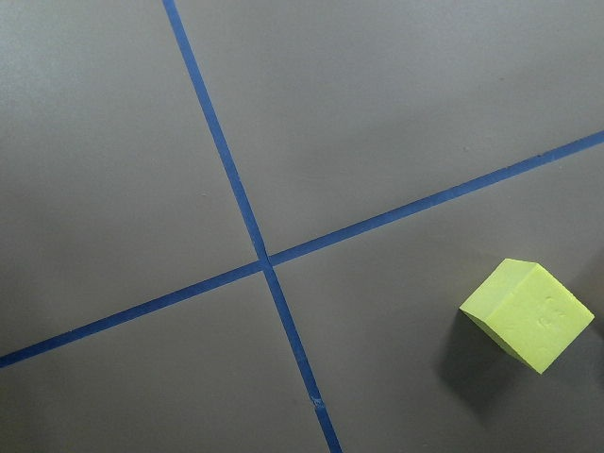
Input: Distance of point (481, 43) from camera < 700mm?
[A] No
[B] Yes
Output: B
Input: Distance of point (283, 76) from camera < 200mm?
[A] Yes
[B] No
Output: B
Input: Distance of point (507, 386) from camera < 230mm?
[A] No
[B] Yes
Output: A
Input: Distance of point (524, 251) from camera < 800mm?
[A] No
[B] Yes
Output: B
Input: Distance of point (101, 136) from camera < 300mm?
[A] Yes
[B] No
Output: B
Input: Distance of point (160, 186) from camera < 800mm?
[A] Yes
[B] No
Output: A
